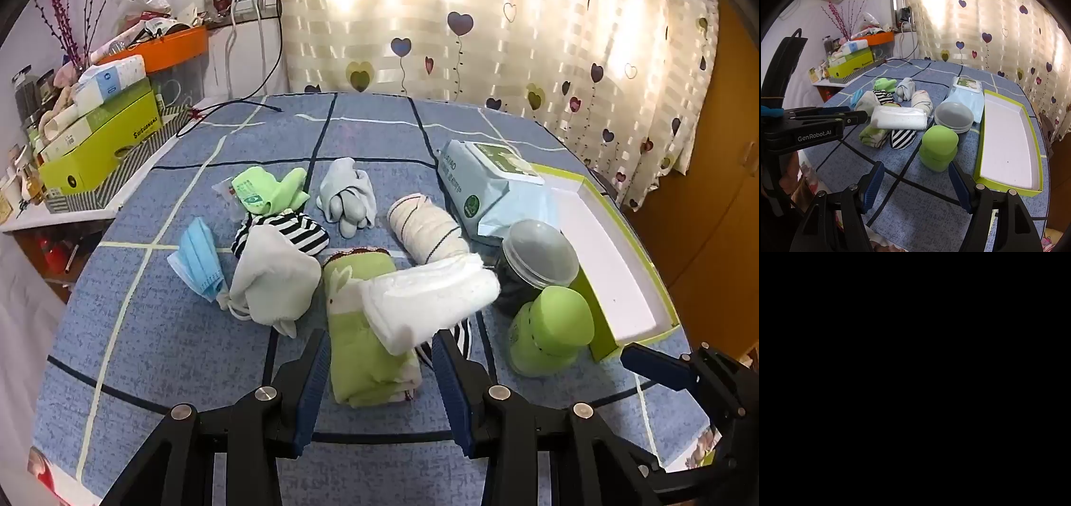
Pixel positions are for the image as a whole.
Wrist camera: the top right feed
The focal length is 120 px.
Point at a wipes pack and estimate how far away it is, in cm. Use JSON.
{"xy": [966, 93], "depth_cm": 22.6}
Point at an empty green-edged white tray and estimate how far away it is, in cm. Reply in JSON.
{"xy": [1011, 143], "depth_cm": 21.0}
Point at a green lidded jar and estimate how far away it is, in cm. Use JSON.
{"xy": [938, 148], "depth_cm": 15.3}
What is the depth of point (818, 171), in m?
0.18
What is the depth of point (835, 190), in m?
0.16
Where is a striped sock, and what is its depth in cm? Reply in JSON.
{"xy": [902, 138], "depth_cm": 21.7}
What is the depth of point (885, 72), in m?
0.50
